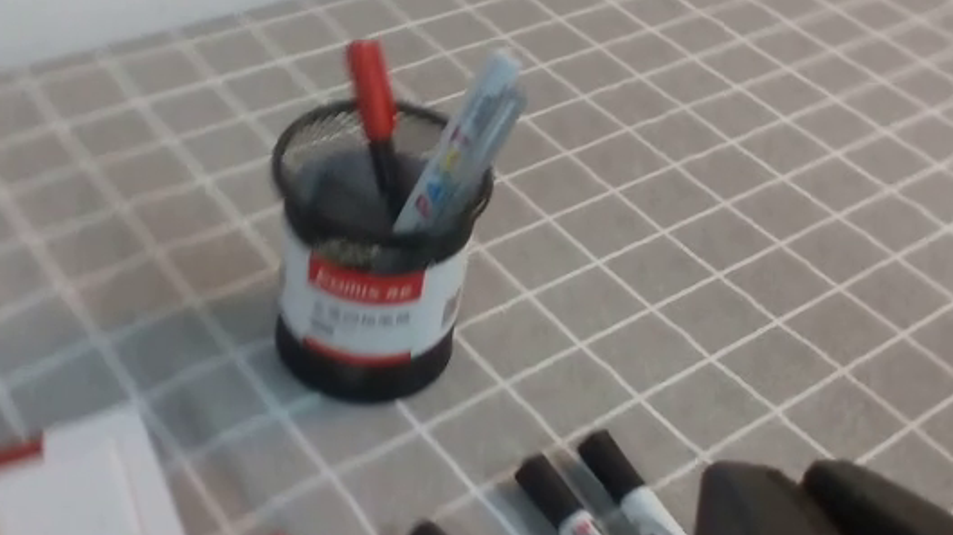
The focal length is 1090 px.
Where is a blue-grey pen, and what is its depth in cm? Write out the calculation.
Position in the image: (458, 137)
Edge pixels: (420, 231), (516, 60)
Span in pixels = √((516 - 420)² + (231 - 60)²) = 196 px
Actual span ≈ 7.6 cm
Depth = focal length × actual span / span in pixels = 1090 × 7.6 / 196 = 42.3 cm
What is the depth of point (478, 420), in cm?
48.0
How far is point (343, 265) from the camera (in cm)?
42.7
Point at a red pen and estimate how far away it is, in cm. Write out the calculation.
Position in the image: (372, 94)
Edge pixels: (361, 41), (401, 209)
Span in pixels = √((401 - 361)² + (209 - 41)²) = 173 px
Actual span ≈ 7.1 cm
Depth = focal length × actual span / span in pixels = 1090 × 7.1 / 173 = 44.7 cm
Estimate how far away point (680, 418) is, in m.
0.488
